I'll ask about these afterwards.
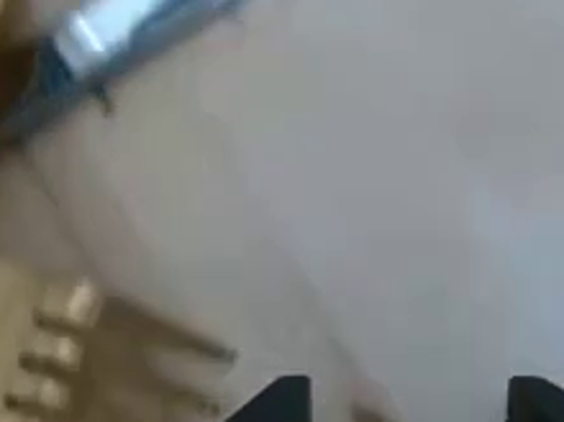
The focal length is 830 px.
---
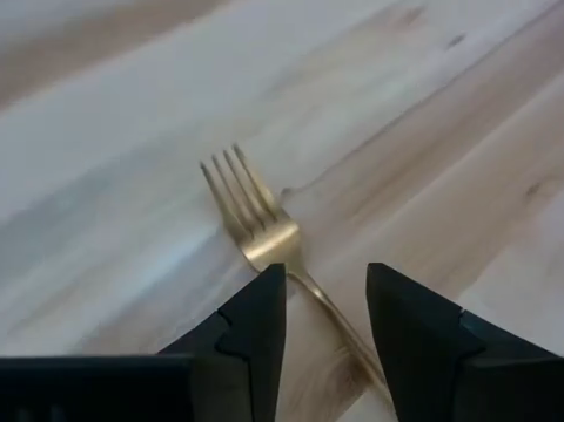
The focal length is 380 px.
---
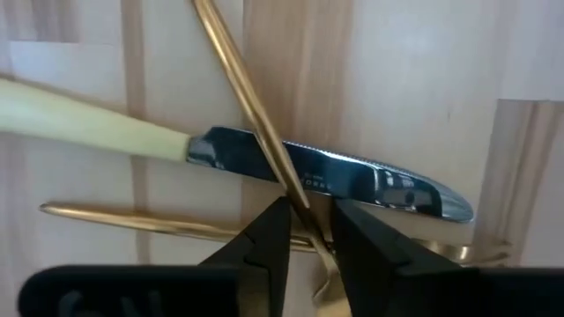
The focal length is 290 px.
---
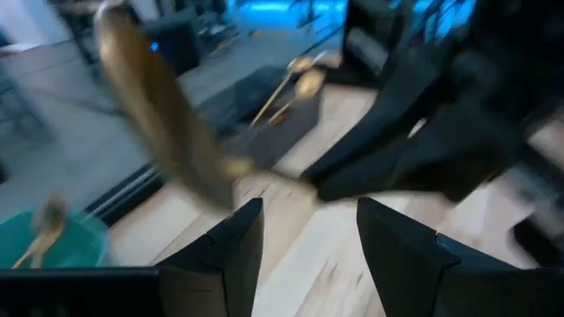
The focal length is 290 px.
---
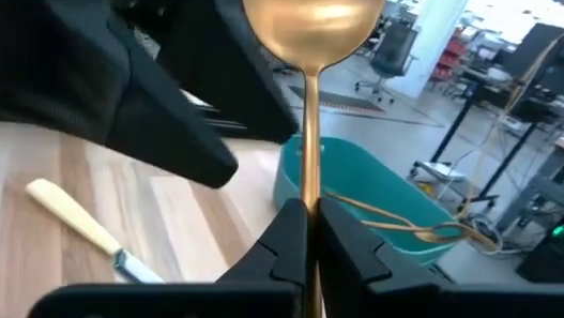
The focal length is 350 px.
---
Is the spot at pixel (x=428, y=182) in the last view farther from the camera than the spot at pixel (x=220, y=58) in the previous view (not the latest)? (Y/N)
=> N
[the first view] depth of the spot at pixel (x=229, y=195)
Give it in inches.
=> 5.2
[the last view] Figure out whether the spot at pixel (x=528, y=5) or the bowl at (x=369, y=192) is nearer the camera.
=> bowl at (x=369, y=192)
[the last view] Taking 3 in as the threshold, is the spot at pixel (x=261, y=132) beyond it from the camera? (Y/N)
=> Y
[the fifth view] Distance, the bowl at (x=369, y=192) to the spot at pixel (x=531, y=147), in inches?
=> 117.7
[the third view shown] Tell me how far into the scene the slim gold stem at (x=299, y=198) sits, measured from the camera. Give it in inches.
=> 3.9
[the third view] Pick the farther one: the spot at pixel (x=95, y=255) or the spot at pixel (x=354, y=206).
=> spot at pixel (x=95, y=255)
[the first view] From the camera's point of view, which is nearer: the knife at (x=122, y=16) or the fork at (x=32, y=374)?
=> fork
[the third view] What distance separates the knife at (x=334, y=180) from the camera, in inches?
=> 3.8
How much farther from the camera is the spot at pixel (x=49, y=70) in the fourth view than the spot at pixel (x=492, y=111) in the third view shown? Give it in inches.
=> 141.4
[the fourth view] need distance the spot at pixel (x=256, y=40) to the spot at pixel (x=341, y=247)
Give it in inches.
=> 154.1
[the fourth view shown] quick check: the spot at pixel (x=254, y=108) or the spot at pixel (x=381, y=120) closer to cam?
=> spot at pixel (x=381, y=120)
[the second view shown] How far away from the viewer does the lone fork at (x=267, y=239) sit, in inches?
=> 6.1
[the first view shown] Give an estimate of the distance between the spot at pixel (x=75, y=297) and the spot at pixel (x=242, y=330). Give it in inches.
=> 1.1
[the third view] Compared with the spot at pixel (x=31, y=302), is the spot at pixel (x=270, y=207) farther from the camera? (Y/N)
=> Y
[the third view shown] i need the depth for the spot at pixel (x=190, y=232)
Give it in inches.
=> 4.2
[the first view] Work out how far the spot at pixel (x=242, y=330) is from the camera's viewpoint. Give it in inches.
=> 4.9
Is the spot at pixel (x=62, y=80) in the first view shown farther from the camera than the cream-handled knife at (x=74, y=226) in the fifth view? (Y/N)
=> N
